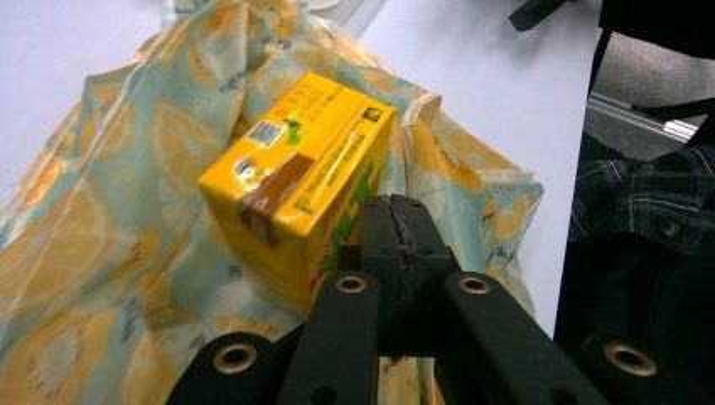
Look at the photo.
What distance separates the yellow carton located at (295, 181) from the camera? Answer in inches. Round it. 5in.
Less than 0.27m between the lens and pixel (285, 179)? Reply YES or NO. YES.
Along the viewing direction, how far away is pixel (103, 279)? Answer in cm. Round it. 14cm.
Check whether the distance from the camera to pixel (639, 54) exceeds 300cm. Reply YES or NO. NO.
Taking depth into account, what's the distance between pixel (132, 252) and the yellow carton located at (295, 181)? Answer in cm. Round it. 8cm.
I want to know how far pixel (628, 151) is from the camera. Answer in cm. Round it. 116cm.
